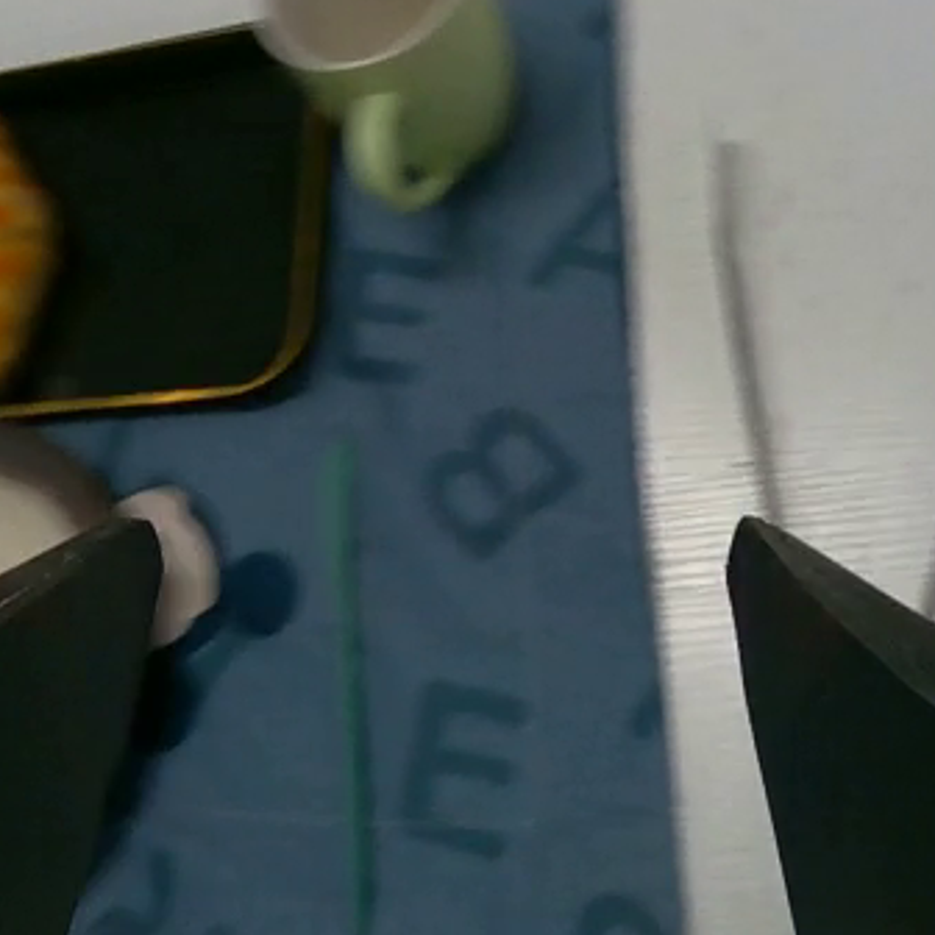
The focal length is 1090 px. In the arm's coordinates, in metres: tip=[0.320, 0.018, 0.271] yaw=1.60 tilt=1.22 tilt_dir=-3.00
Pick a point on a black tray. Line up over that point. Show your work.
Black tray: at (182, 154)
Spot straight below the gripper: (676, 688)
Gap right in the picture ≈ -0.222 m
Gap up in the picture ≈ 0.249 m
Picture right, in the arm's axes = (cos(yaw), sin(yaw)) = (cos(1.60), sin(1.60)) = (-0.029, 1.000)
Picture up, in the arm's axes = (-sin(yaw), cos(yaw)) = (-1.000, -0.029)
Move = gap right · picture right + gap up · picture up = -0.222 · (-0.029, 1.000) + 0.249 · (-1.000, -0.029) = (-0.243, -0.229) m
Goal = tip + move = (0.320, 0.018) + (-0.243, -0.229) = (0.077, -0.211) m
Length of the move = √((-0.243)² + (-0.229)²) = 0.334 m
Lined up before moving (within 0.02 m)? 0.334 ≥ 0.02, so no
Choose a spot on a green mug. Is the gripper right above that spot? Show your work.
Green mug: at (385, 18)
Spot straight below the gripper: (676, 688)
Gap right in the picture ≈ -0.089 m
Gap up in the picture ≈ 0.242 m
Picture right, in the arm's axes = (cos(yaw), sin(yaw)) = (cos(1.60), sin(1.60)) = (-0.029, 1.000)
Picture up, in the arm's axes = (-sin(yaw), cos(yaw)) = (-1.000, -0.029)
Move = gap right · picture right + gap up · picture up = -0.089 · (-0.029, 1.000) + 0.242 · (-1.000, -0.029) = (-0.239, -0.096) m
Goal = tip + move = (0.320, 0.018) + (-0.239, -0.096) = (0.081, -0.078) m
Length of the move = √((-0.239)² + (-0.096)²) = 0.258 m
Lined up (within 0.02 m)? 0.258 ≥ 0.02, so no
